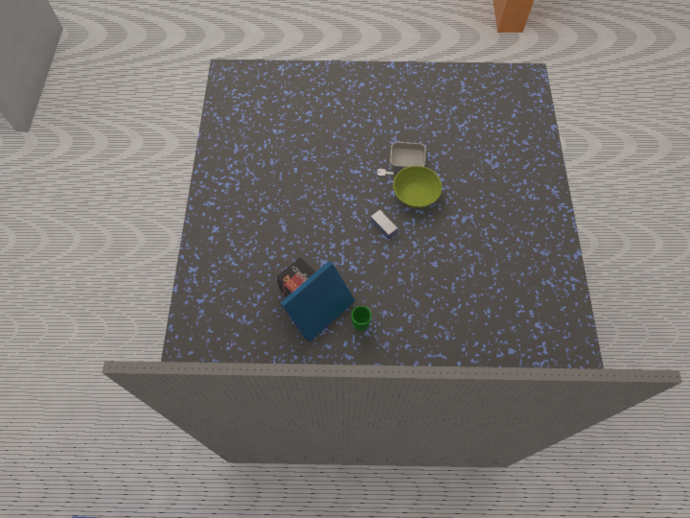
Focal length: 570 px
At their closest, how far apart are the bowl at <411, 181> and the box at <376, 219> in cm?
Roughly 5 cm
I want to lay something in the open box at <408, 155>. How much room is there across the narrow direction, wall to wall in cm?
Roughly 7 cm
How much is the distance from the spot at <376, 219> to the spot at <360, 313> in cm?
Roughly 23 cm
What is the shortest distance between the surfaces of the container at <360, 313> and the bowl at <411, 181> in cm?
Roughly 27 cm
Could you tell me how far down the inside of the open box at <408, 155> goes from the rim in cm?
Roughly 2 cm
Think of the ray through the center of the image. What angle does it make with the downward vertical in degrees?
Roughly 27 deg
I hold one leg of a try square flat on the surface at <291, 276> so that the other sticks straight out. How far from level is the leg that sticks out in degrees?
Roughly 90 deg
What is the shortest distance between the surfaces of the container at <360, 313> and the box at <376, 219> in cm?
Roughly 19 cm
